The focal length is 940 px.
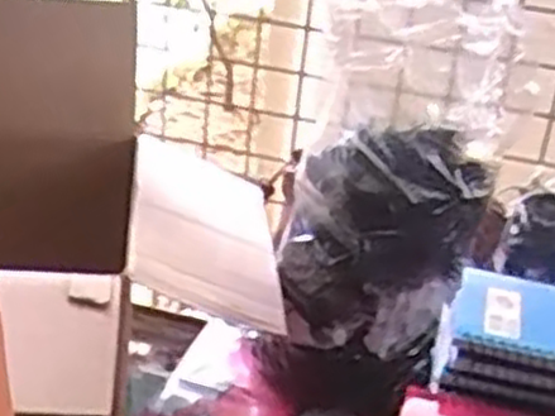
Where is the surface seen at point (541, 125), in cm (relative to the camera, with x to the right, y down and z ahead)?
(27.3, -8.5, 99.0)

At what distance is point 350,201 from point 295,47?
1.051 ft

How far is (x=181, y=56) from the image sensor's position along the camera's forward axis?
1.101 m

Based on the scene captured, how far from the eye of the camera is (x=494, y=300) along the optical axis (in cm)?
55.6

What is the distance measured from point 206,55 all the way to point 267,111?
10.0 centimetres

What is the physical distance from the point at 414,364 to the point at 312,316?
0.098 m

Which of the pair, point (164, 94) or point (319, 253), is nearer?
point (319, 253)

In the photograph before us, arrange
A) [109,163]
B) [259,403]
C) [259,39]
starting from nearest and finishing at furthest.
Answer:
1. [259,403]
2. [109,163]
3. [259,39]

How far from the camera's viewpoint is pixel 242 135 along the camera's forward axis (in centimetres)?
108.9

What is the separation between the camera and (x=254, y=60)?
1073 mm

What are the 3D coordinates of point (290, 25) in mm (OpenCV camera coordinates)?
(14, -201, 1045)

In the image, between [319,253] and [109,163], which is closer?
[319,253]

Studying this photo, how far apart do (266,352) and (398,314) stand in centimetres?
14.1

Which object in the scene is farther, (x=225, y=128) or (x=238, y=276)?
(x=225, y=128)

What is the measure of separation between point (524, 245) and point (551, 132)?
0.529 ft

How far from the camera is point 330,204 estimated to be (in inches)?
30.78

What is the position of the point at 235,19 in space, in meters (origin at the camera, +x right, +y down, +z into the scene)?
(-0.048, -0.215, 1.074)

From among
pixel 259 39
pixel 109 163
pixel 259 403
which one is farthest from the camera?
pixel 259 39

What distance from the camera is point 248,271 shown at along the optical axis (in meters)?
0.816

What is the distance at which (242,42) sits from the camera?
1.072 metres

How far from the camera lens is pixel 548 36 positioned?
0.991 meters

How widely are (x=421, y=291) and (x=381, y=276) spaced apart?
0.124ft

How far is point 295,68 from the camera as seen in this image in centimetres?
105.1
